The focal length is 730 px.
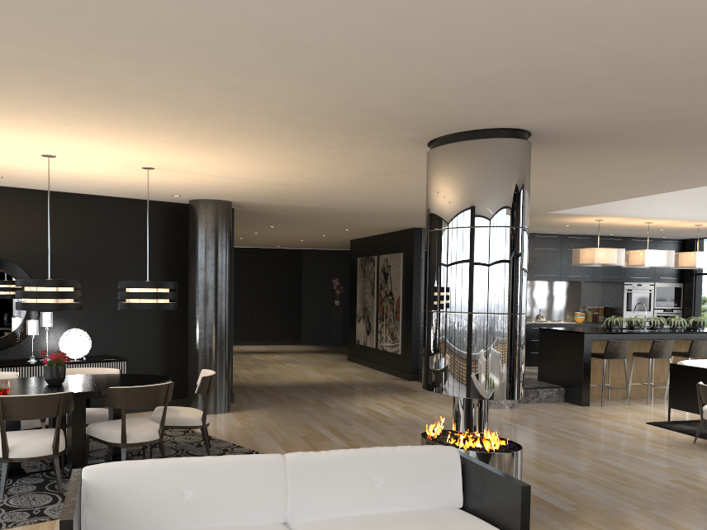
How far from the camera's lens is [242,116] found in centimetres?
478

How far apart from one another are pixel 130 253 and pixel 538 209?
537cm

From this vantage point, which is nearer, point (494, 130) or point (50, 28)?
point (50, 28)

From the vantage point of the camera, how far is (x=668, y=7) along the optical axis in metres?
2.89

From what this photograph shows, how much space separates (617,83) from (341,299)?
672 inches

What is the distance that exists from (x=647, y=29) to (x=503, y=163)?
6.24 feet

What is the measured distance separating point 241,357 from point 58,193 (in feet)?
28.0

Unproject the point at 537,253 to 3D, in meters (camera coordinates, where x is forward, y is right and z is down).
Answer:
(13.74, 3.44, -0.20)

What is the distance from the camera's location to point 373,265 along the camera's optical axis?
14.9 meters

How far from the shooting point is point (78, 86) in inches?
162

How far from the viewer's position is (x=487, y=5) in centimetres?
289

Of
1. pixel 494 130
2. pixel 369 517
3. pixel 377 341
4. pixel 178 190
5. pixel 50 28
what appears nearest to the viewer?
pixel 50 28

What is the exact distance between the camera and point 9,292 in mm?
8282

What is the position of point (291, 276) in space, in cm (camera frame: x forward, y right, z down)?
(2070, -177, 35)

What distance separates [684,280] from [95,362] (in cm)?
1161

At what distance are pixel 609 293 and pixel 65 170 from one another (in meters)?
11.1

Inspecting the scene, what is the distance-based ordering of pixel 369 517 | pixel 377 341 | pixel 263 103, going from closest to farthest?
pixel 369 517, pixel 263 103, pixel 377 341

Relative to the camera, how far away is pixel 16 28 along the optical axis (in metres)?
3.21

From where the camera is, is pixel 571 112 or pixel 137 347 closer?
pixel 571 112

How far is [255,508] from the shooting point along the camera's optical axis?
3468mm

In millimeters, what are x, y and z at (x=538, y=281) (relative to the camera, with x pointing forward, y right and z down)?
(14519, 3659, 345)

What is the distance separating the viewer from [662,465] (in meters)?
6.88

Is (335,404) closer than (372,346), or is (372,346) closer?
(335,404)
